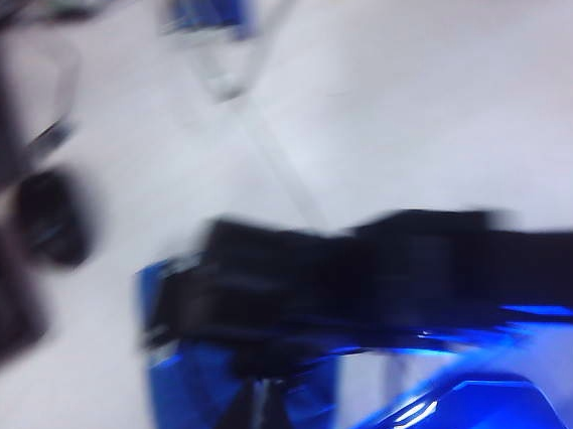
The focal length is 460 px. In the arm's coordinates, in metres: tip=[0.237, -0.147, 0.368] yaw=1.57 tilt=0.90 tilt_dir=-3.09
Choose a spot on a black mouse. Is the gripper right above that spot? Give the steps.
Black mouse: at (54, 217)
Where the gripper would land: (314, 392)
Error right in the picture ≈ -0.248 m
Error up in the picture ≈ 0.148 m
Picture right, in the arm's axes = (cos(yaw), sin(yaw)) = (cos(1.57), sin(1.57)) = (0.001, 1.000)
Picture up, in the arm's axes = (-sin(yaw), cos(yaw)) = (-1.000, 0.001)
Move = error right × picture right + error up × picture up = -0.248 × (0.001, 1.000) + 0.148 × (-1.000, 0.001) = (-0.148, -0.248) m
New position = tip + move = (0.237, -0.147) + (-0.148, -0.248) = (0.089, -0.395) m
Distance to move = √((-0.148)² + (-0.248)²) = 0.289 m
Lined up (within 0.02 m)? 0.289 ≥ 0.02, so no
